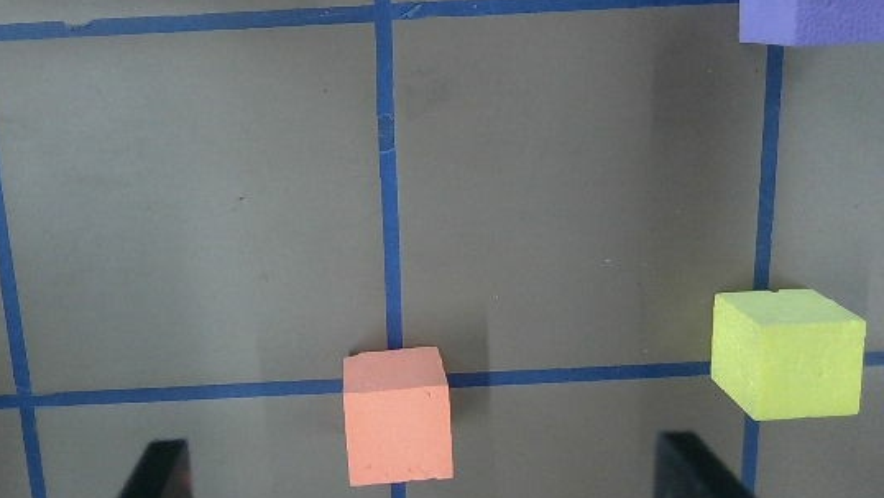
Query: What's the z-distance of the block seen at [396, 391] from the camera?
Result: About 43.2 centimeters.
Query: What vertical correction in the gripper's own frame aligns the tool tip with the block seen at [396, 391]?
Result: Down by 9.3 centimeters.
